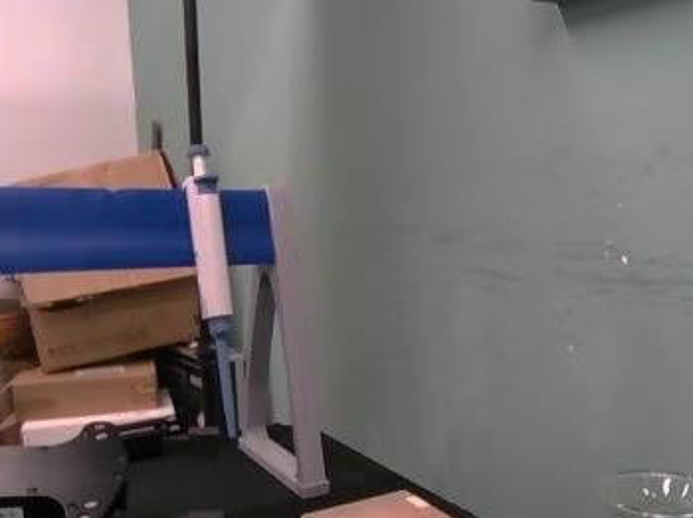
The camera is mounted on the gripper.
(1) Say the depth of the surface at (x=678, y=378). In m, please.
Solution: Maybe 0.759 m.
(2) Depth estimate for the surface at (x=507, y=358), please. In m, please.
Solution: Close to 1.014 m.
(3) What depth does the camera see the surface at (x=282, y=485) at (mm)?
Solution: About 733 mm.
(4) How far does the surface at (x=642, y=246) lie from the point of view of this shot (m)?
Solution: Somewhere near 0.796 m.
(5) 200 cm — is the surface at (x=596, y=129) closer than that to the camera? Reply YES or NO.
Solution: YES
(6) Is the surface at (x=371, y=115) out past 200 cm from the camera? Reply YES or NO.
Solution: NO
